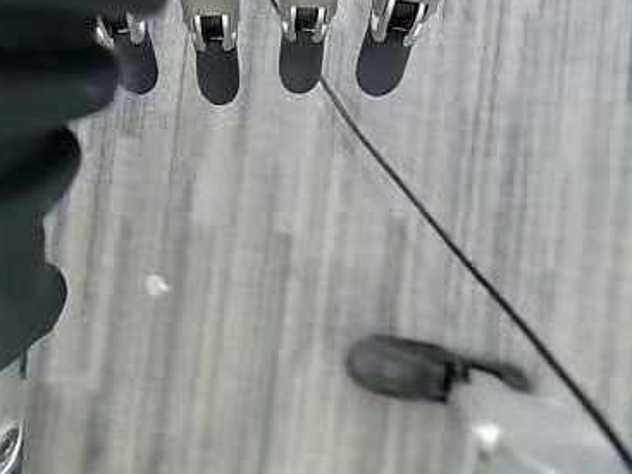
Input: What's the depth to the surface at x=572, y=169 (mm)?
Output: Roughly 583 mm.
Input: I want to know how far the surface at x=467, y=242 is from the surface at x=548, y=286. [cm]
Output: Roughly 8.2 cm.
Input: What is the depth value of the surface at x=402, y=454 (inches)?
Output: Roughly 22.7 in.
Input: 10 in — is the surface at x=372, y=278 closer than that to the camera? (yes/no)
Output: No.
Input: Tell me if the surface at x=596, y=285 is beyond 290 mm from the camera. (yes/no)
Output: Yes.
